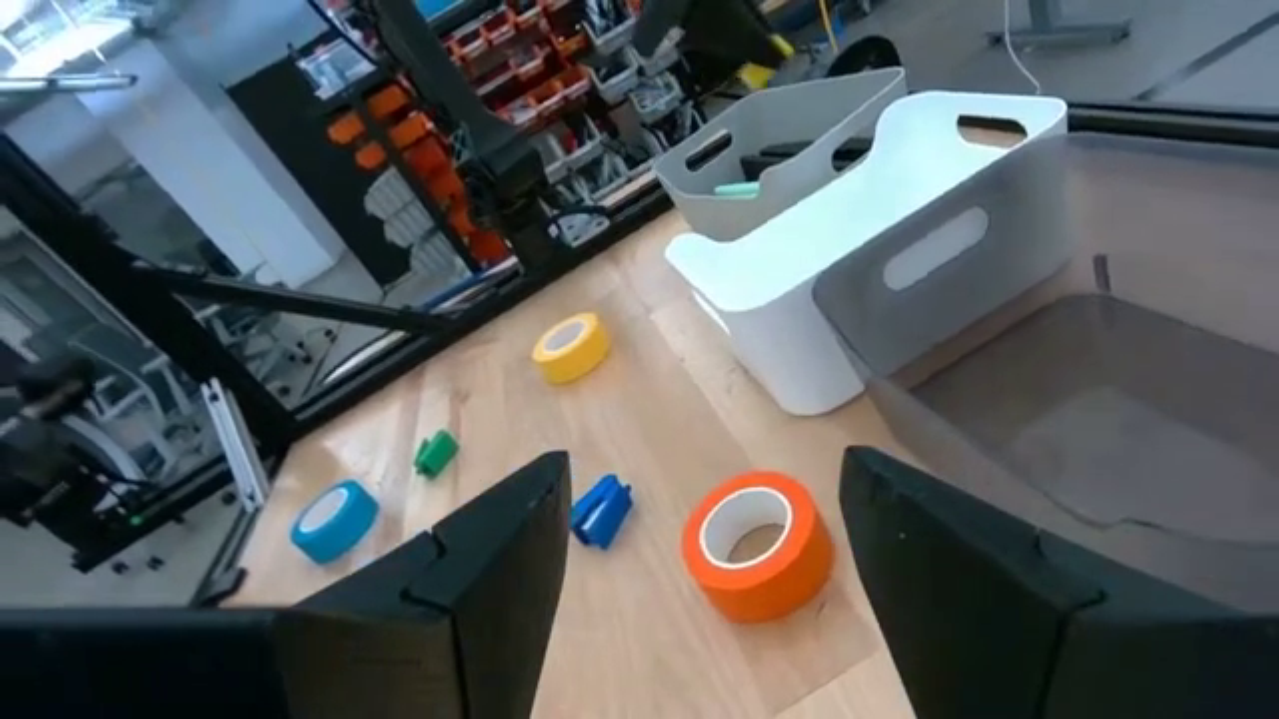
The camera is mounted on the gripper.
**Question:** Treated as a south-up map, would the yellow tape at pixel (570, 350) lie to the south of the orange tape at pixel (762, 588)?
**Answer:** yes

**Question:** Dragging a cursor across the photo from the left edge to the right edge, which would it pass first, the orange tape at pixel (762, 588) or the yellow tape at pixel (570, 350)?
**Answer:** the yellow tape

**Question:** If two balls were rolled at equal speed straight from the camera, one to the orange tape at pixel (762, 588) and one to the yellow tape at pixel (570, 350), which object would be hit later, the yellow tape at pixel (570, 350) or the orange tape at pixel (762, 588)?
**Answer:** the yellow tape

